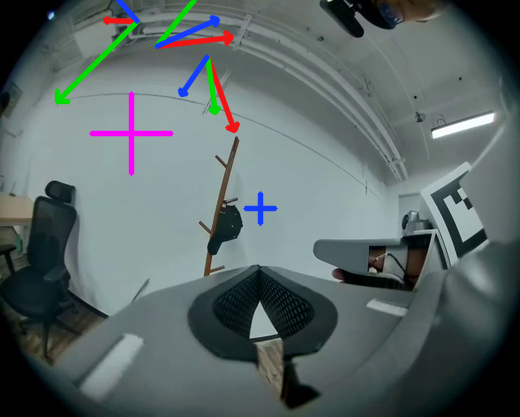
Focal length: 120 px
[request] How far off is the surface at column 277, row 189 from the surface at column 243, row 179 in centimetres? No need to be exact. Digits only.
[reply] 28
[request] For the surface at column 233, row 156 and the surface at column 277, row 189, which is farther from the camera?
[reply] surface at column 277, row 189
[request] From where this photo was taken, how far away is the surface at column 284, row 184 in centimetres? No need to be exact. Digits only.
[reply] 101
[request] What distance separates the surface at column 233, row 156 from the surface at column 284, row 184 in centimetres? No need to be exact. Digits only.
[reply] 51
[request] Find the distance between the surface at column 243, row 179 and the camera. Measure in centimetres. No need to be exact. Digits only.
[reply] 89
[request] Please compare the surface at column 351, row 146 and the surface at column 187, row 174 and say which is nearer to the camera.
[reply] surface at column 187, row 174
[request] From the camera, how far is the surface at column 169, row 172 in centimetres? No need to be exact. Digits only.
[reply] 70
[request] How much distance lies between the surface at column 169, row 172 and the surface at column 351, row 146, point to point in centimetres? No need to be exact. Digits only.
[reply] 223
